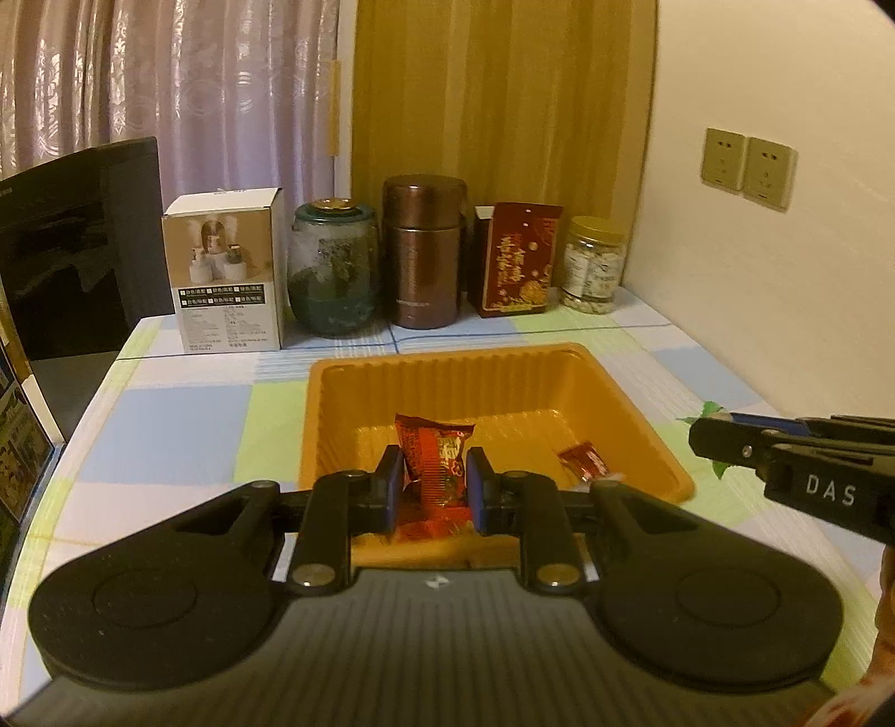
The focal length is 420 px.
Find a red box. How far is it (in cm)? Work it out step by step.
Pixel: (518, 260)
Opposite edges: (471, 256), (552, 264)
Size in the image = sqrt((552 - 471)^2 + (264 - 256)^2) = 81 px
Real size: about 11.8 cm
Depth = focal length * real size / size in the image = 420 * 11.8 / 81 = 61.2 cm
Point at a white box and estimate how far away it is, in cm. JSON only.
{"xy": [230, 277], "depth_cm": 43.2}
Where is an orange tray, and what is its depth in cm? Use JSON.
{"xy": [638, 414], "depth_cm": 32.4}
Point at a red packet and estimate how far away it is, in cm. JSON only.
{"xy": [438, 459], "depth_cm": 14.7}
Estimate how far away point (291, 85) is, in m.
1.066
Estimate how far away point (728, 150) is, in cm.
44.9
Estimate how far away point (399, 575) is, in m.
0.060
